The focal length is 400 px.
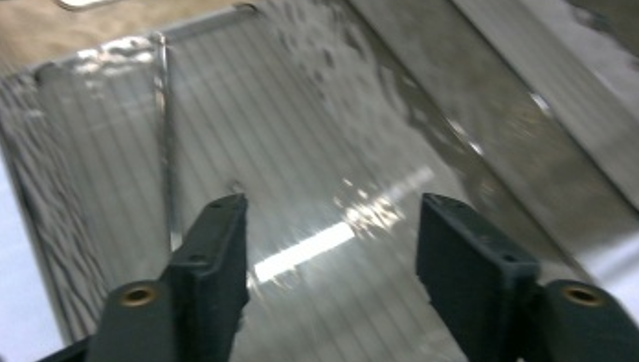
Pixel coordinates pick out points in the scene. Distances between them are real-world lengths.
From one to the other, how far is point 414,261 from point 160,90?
7.00 inches

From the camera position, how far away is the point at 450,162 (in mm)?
171

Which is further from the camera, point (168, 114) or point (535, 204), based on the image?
point (168, 114)

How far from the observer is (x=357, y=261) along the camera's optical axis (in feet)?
0.676

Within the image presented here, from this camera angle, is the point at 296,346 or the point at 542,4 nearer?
the point at 296,346

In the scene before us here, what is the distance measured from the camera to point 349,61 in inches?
8.14

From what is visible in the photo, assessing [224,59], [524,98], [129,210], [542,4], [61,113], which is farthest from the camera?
[542,4]

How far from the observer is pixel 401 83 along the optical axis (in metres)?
0.178

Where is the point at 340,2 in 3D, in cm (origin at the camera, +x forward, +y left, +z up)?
(19.4, -1.0, 8.5)

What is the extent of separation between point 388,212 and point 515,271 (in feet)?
0.498

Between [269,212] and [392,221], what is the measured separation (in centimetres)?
6.7

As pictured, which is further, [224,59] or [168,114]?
[224,59]

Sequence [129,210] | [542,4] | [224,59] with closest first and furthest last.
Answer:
1. [129,210]
2. [224,59]
3. [542,4]

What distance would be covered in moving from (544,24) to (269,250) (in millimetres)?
278

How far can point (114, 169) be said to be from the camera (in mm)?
211

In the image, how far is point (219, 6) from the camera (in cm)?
27.4

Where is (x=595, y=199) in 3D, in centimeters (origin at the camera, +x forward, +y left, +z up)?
(16.4, -11.1, -0.8)

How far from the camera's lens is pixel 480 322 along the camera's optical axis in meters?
0.077

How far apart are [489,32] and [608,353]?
298 mm

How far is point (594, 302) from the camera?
6.6cm

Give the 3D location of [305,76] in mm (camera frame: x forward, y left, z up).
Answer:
(258, 9, 67)

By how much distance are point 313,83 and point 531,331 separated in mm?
207

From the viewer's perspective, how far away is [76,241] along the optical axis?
0.159 meters
